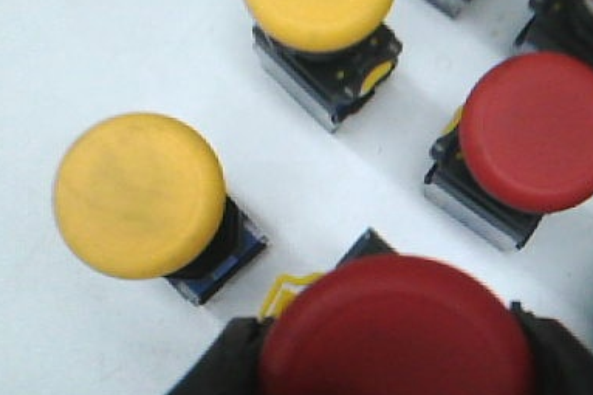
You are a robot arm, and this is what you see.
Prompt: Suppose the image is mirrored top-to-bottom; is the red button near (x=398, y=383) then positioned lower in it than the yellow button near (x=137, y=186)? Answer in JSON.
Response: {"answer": "no"}

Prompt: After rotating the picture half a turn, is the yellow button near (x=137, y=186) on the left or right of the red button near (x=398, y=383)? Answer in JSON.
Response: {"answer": "right"}

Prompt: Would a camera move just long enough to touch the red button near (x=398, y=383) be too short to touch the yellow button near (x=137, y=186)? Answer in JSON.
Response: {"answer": "yes"}

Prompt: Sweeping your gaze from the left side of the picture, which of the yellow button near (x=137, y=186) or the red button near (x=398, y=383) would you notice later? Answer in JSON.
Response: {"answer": "the red button"}

